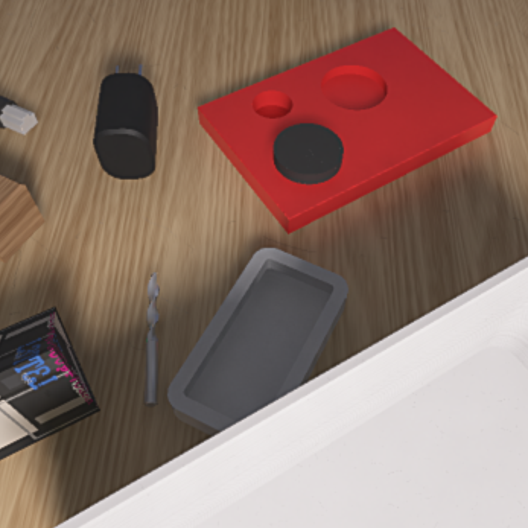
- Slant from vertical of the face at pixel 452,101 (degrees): 90
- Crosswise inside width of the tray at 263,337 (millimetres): 35
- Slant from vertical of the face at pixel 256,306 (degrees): 89
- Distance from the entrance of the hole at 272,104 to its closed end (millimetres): 10
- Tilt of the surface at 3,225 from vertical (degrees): 0
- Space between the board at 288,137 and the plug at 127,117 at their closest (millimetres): 22
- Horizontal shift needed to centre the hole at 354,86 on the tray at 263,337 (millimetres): 173
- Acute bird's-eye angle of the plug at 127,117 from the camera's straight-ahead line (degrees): 2
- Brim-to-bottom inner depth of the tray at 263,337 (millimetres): 8
